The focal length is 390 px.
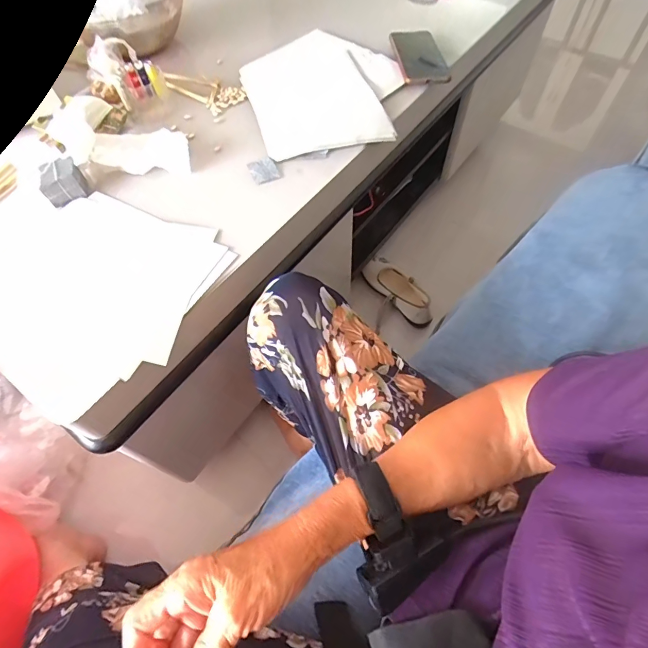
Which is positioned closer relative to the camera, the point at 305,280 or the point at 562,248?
the point at 305,280

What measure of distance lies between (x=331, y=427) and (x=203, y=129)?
0.510 metres

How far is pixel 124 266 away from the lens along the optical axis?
0.491m

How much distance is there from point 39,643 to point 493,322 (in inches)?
22.31

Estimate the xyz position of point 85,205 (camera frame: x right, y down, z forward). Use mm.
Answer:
(-328, -163, 542)

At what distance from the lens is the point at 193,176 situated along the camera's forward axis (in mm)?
560

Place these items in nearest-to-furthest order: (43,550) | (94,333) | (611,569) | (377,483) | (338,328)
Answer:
(611,569) → (377,483) → (338,328) → (94,333) → (43,550)

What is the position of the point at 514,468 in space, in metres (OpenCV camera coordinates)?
(0.163, 0.123, 0.336)

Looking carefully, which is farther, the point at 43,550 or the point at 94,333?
the point at 43,550

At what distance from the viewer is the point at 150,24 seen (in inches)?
27.39

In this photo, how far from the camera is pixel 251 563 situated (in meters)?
0.266

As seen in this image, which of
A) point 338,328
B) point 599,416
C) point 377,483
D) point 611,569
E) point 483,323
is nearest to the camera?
point 611,569

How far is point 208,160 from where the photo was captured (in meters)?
0.579

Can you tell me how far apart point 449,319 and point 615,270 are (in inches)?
8.50

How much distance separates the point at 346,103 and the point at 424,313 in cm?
46.0

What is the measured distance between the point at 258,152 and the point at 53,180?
0.271m

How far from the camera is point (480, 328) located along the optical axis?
0.503 metres

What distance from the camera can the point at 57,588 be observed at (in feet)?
1.615

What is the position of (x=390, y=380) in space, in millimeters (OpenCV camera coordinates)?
(65, 56, 388)

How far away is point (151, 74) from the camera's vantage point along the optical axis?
63.5 cm

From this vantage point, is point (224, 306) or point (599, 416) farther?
point (224, 306)

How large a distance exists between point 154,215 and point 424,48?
1.998ft

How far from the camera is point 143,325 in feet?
1.439
